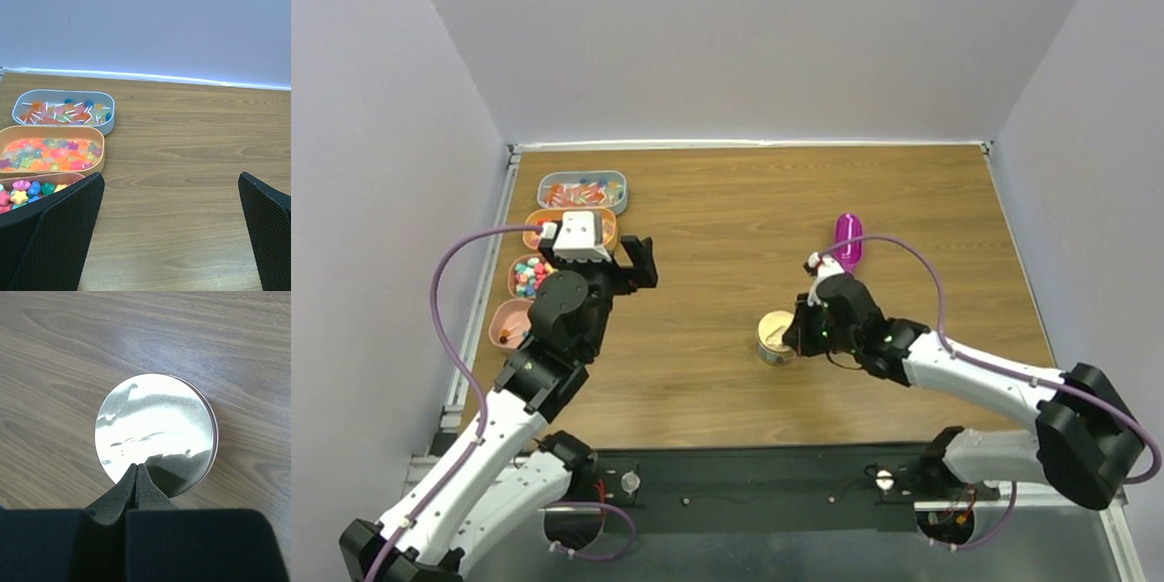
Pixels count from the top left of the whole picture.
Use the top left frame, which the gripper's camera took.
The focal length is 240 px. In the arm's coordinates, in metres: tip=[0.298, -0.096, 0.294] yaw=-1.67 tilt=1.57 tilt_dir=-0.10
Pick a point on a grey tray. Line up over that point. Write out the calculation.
Grey tray: at (109, 124)
Spot straight below the gripper: (144, 274)
Gap right in the image ≈ -0.100 m
Gap up in the image ≈ 0.268 m
Image right, in the arm's axes = (cos(yaw), sin(yaw)) = (cos(-1.67), sin(-1.67)) = (-0.099, -0.995)
Image up, in the arm's axes = (-sin(yaw), cos(yaw)) = (0.995, -0.099)
Move = gap right · image right + gap up · image up = -0.100 · (-0.099, -0.995) + 0.268 · (0.995, -0.099) = (0.277, 0.073) m
New position = tip + move = (0.298, -0.096) + (0.277, 0.073) = (0.575, -0.023) m
Length of the move = √(0.277² + 0.073²) = 0.286 m
Lined up to begin with (within 0.02 m)? 0.286 ≥ 0.02, so no
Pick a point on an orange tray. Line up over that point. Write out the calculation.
Orange tray: at (101, 160)
Spot straight below the gripper: (144, 274)
Gap right in the image ≈ -0.096 m
Gap up in the image ≈ 0.175 m
Image right, in the arm's axes = (cos(yaw), sin(yaw)) = (cos(-1.67), sin(-1.67)) = (-0.099, -0.995)
Image up, in the arm's axes = (-sin(yaw), cos(yaw)) = (0.995, -0.099)
Move = gap right · image right + gap up · image up = -0.096 · (-0.099, -0.995) + 0.175 · (0.995, -0.099) = (0.184, 0.078) m
New position = tip + move = (0.298, -0.096) + (0.184, 0.078) = (0.482, -0.018) m
Length of the move = √(0.184² + 0.078²) = 0.200 m
Lined up to begin with (within 0.02 m)? 0.200 ≥ 0.02, so no
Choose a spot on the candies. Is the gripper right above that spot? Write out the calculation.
Candies: at (50, 156)
Spot straight below the gripper: (144, 274)
Gap right in the image ≈ -0.191 m
Gap up in the image ≈ 0.187 m
Image right, in the arm's axes = (cos(yaw), sin(yaw)) = (cos(-1.67), sin(-1.67)) = (-0.099, -0.995)
Image up, in the arm's axes = (-sin(yaw), cos(yaw)) = (0.995, -0.099)
Move = gap right · image right + gap up · image up = -0.191 · (-0.099, -0.995) + 0.187 · (0.995, -0.099) = (0.205, 0.172) m
New position = tip + move = (0.298, -0.096) + (0.205, 0.172) = (0.503, 0.076) m
Length of the move = √(0.205² + 0.172²) = 0.268 m
Lined up (within 0.02 m)? 0.268 ≥ 0.02, so no
